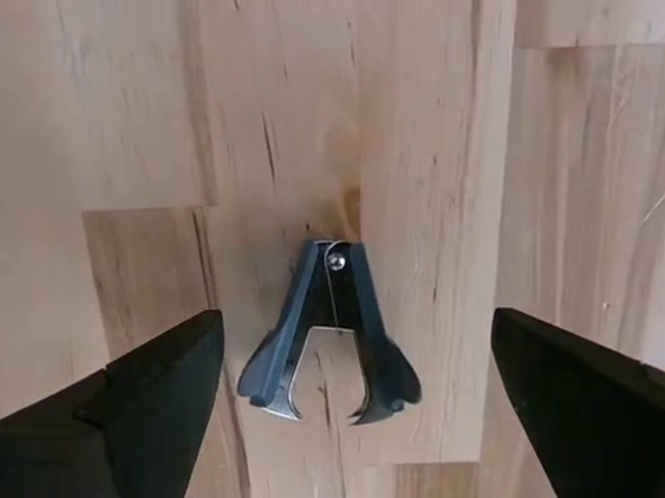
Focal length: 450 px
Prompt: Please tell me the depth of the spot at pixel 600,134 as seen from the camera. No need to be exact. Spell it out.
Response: fourteen centimetres

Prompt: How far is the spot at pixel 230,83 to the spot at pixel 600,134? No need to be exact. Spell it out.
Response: eleven centimetres

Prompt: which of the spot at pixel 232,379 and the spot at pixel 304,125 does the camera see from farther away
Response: the spot at pixel 232,379

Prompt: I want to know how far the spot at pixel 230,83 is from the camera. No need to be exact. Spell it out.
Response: thirteen centimetres

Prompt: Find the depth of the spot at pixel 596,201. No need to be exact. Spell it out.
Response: fourteen centimetres

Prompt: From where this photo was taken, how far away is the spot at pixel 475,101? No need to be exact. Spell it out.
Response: thirteen centimetres

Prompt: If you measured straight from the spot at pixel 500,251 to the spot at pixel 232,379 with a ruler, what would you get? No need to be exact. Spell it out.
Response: ten centimetres

